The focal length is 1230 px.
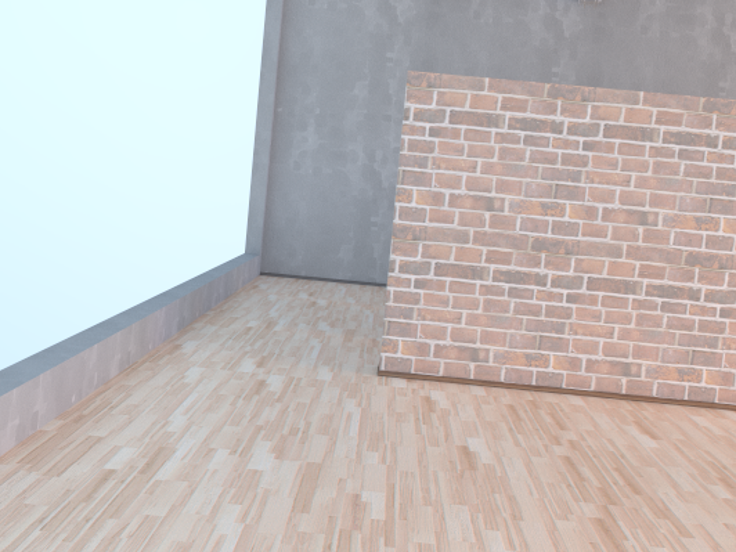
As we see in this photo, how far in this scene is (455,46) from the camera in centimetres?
779

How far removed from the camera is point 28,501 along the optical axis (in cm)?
235

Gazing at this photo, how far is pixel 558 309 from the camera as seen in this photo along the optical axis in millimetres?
4249

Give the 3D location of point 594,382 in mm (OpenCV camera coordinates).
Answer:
(783, 369, 4265)

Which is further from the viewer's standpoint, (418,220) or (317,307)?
(317,307)

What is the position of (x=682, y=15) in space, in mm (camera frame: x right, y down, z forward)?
(1975, -1633, 7751)

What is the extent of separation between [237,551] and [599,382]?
2342mm

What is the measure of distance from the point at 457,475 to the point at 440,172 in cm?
155

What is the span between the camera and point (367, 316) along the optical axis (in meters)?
6.12

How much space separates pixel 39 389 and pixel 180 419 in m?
0.43

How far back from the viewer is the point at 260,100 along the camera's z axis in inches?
305

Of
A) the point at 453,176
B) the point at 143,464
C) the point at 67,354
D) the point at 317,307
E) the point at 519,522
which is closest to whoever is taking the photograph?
the point at 519,522

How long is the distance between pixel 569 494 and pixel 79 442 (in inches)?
45.1

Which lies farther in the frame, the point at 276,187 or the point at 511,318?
the point at 276,187

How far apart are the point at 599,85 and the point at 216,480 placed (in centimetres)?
570

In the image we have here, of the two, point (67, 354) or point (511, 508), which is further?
point (67, 354)

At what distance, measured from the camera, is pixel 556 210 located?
4222 millimetres

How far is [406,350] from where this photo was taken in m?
4.27

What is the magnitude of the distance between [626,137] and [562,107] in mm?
240

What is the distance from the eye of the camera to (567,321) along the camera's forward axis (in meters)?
4.25

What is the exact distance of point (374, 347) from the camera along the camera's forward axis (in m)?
4.98

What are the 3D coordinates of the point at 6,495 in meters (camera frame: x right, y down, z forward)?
(-0.70, 0.43, 2.37)

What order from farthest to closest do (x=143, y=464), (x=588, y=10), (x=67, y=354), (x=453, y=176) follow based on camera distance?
(x=588, y=10) > (x=453, y=176) > (x=67, y=354) > (x=143, y=464)
